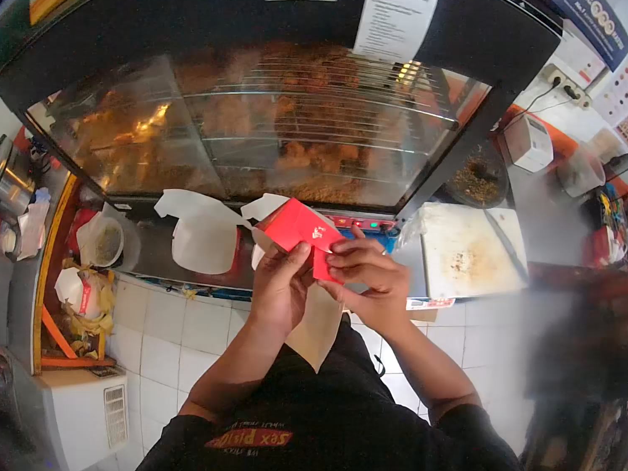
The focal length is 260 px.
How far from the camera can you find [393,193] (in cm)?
59.7

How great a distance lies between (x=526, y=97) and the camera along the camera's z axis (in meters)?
0.713

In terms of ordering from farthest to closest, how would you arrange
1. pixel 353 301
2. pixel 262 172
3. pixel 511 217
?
pixel 511 217 > pixel 262 172 > pixel 353 301

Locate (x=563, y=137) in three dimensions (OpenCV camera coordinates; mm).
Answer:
(1184, -467, 720)

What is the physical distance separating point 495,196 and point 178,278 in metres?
1.204

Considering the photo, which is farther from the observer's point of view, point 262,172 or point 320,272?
point 262,172

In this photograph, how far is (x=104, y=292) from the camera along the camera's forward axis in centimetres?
112.8

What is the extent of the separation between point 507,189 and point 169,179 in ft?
3.663

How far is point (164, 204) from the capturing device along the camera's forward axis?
0.577m

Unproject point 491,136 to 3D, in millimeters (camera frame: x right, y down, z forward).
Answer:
(716, -404, 809)

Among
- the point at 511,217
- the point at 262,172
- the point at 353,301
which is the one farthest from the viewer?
the point at 511,217

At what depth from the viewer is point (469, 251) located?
2.302ft

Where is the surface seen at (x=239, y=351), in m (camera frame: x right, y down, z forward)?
(-0.105, 0.161, 0.324)

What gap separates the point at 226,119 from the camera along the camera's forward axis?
17.08 inches

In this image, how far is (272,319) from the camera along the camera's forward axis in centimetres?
31.2

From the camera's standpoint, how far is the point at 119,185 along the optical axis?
0.612 meters

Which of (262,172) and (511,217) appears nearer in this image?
(262,172)

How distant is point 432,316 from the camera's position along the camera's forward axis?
118.6 cm

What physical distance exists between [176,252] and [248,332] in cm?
40.8

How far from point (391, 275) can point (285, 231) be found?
142 millimetres

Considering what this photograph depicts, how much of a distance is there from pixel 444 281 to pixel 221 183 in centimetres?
65.8

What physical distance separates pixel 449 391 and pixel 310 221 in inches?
13.21

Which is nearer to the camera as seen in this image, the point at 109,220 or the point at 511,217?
the point at 109,220
